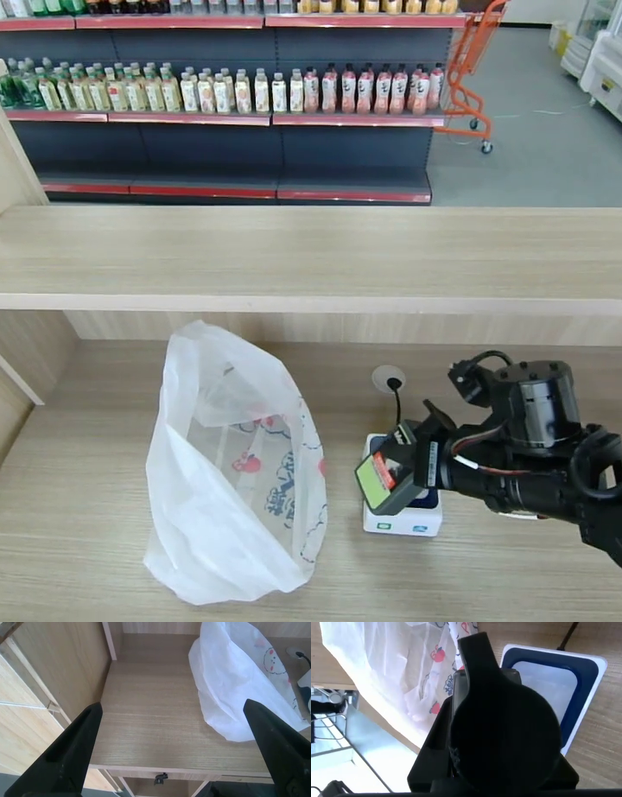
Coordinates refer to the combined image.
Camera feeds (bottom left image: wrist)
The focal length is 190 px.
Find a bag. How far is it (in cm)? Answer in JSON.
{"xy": [240, 683], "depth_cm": 36.7}
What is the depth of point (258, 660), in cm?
50.0
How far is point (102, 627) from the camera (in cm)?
49.0
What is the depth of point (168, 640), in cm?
61.7
